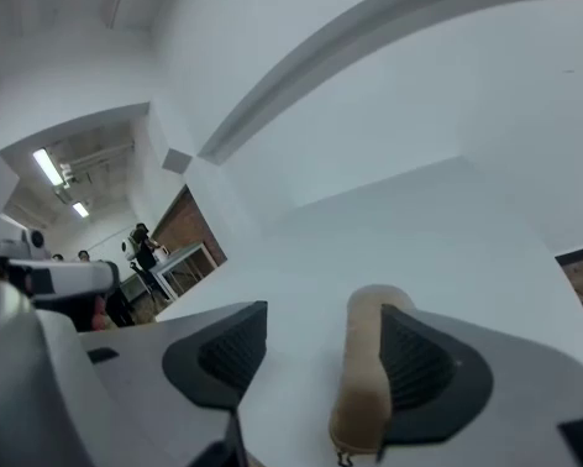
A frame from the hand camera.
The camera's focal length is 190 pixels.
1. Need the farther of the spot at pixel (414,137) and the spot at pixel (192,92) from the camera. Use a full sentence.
When the spot at pixel (414,137) and the spot at pixel (192,92) are compared by camera distance, the farther is the spot at pixel (192,92).
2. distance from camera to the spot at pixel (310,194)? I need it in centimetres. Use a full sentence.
Looking through the camera, the spot at pixel (310,194) is about 119.3 cm away.
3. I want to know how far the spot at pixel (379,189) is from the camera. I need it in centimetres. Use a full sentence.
In camera coordinates, the spot at pixel (379,189) has a depth of 74.1 cm.
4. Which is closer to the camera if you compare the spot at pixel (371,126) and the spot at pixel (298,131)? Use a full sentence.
Of the spot at pixel (371,126) and the spot at pixel (298,131), nearest the camera position is the spot at pixel (371,126).
